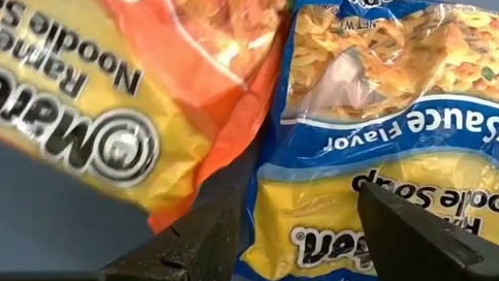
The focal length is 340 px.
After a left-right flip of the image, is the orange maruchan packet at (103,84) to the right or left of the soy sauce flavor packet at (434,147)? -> right
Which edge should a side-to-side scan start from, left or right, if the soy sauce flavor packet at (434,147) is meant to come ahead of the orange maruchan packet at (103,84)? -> right
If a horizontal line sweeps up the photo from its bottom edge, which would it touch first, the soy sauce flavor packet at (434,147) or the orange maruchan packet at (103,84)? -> the soy sauce flavor packet
